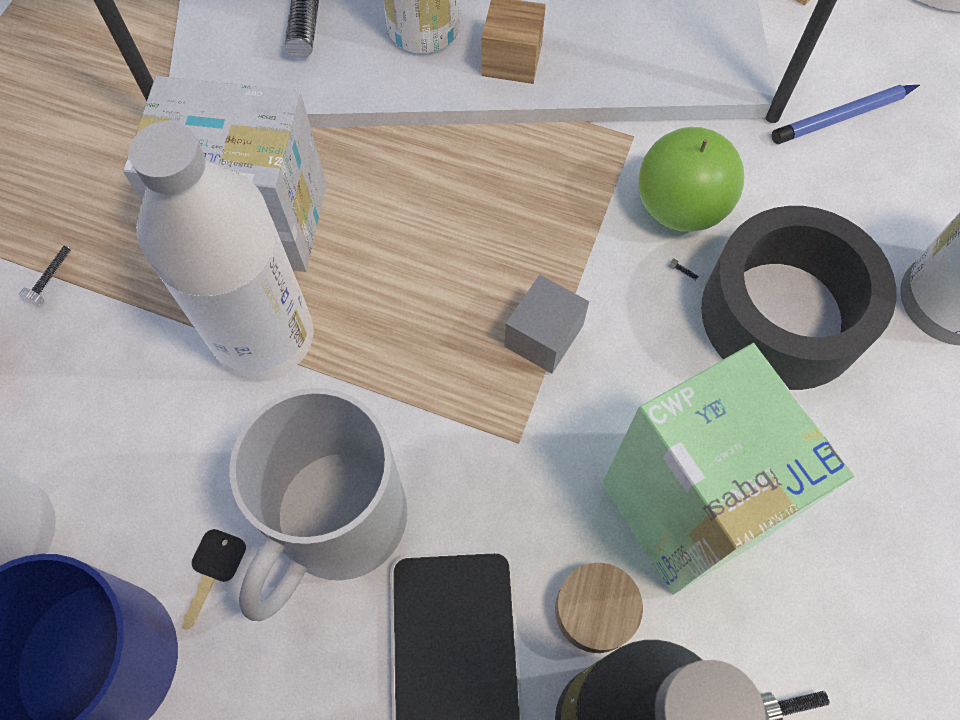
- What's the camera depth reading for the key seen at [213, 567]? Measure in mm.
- 505 millimetres
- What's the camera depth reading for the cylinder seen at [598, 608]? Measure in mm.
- 479 millimetres
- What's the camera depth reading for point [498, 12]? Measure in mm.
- 603 millimetres
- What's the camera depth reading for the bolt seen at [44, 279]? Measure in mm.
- 570 millimetres
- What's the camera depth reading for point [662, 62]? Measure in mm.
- 634 millimetres
